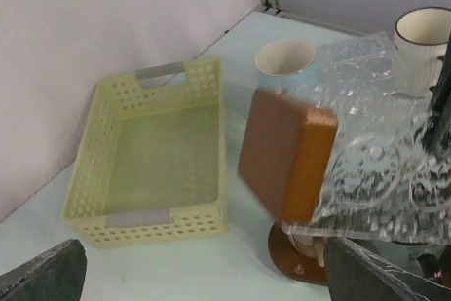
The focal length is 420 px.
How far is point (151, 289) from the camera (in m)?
0.53
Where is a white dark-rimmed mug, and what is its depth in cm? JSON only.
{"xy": [425, 30], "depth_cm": 59.2}
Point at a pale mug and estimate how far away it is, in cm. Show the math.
Location: (283, 57)
Edges: (257, 70), (315, 59)
Size in the image = sqrt((315 - 257)**2 + (70 - 59)**2) = 59 px
Physical size ~ 7.8 cm
Distance = focal length * physical size / size in the image = 420 * 7.8 / 59 = 55.5 cm
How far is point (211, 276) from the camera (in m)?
0.52
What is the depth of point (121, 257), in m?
0.57
